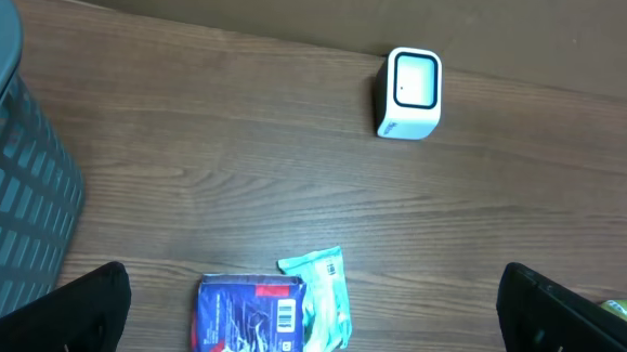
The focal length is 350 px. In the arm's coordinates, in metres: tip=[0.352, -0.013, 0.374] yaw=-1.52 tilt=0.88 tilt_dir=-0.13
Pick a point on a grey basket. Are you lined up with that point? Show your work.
Grey basket: pixel (21, 177)
Going straight down, the gripper lands at: (241, 302)
Gap right in the image ≈ -0.192 m
Gap up in the image ≈ 0.090 m
Image right, in the arm's axes = (cos(yaw), sin(yaw)) = (cos(-1.52), sin(-1.52)) = (0.051, -0.999)
Image up, in the arm's axes = (-sin(yaw), cos(yaw)) = (0.999, 0.051)
Move = gap right × image right + gap up × image up = -0.192 × (0.051, -0.999) + 0.090 × (0.999, 0.051) = (0.080, 0.196) m
Goal = tip + move = (0.352, -0.013) + (0.080, 0.196) = (0.432, 0.183) m
Length of the move = √(0.080² + 0.196²) = 0.212 m
Lined up (within 0.02 m)? 0.212 ≥ 0.02, so no
